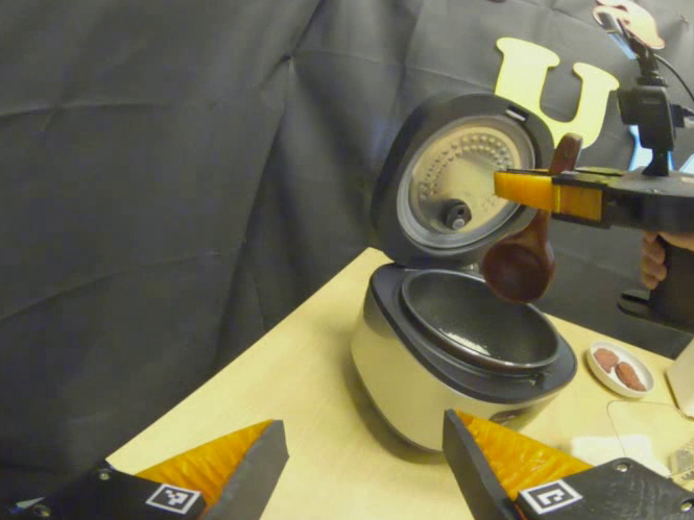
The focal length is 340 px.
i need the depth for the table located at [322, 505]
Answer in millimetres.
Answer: 232 millimetres
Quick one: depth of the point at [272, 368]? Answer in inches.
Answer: 16.1 inches
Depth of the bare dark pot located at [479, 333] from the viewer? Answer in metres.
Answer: 0.471 metres
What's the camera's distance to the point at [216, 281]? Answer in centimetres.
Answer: 85.3 centimetres
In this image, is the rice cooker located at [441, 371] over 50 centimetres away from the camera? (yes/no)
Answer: No
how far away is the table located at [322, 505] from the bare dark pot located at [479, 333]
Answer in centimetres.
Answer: 35.8 centimetres
